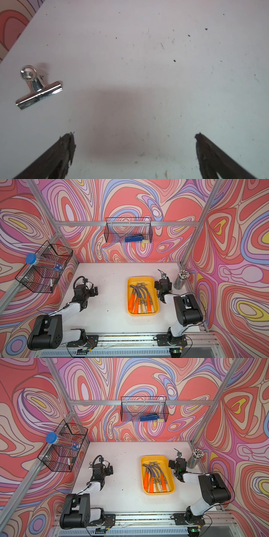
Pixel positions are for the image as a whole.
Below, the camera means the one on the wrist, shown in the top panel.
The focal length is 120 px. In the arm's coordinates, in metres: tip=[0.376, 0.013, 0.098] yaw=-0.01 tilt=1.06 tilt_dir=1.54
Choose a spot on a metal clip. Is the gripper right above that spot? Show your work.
Metal clip: pixel (38, 89)
Spot straight below the gripper: (130, 149)
Offset right in the picture ≈ -0.145 m
Offset up in the picture ≈ 0.077 m
Picture right, in the arm's axes = (cos(yaw), sin(yaw)) = (cos(-0.01), sin(-0.01)) = (1.000, -0.010)
Picture up, in the arm's axes = (-sin(yaw), cos(yaw)) = (0.010, 1.000)
Move = offset right × picture right + offset up × picture up = -0.145 × (1.000, -0.010) + 0.077 × (0.010, 1.000) = (-0.144, 0.078) m
Target = tip + move = (0.376, 0.013) + (-0.144, 0.078) = (0.232, 0.091) m
Length of the move = √((-0.144)² + 0.078²) = 0.164 m
Lined up (within 0.02 m)? 0.164 ≥ 0.02, so no
